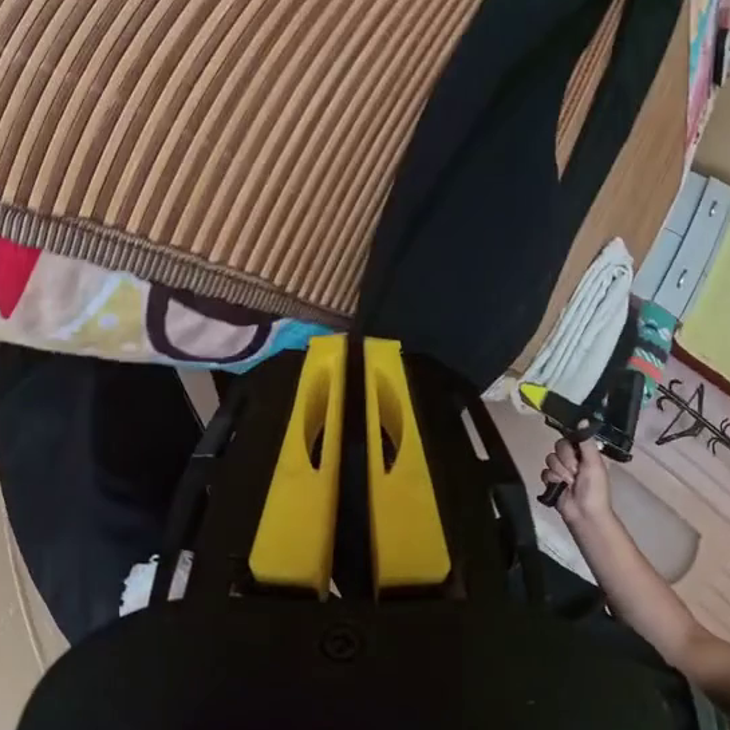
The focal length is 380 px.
Query: does point 385,97 exceed 8.3 centimetres in distance from the camera
Result: Yes.
Query: Is point 425,537 nearer to the point the photo was taken from than point 265,139?
Result: Yes.
Query: Please report the distance between the lens and point 678,232. Report lengths in centimeters. Tell me briefly.
Result: Somewhere near 138.3 centimetres.
Query: Give the depth of point 197,210 relative to the camera. Report lengths in centimeters. Tell me briefly.
Result: Roughly 12.0 centimetres.
Query: If I'm looking through this camera, how far away is point 336,133 (centimeters)? Tell me briefly.
Result: The camera is 13.9 centimetres from point 336,133.
Query: Find the distance between point 103,291 and the camera. Report lengths in centimeters. Tell me briefly.
Result: Estimated at 11.4 centimetres.
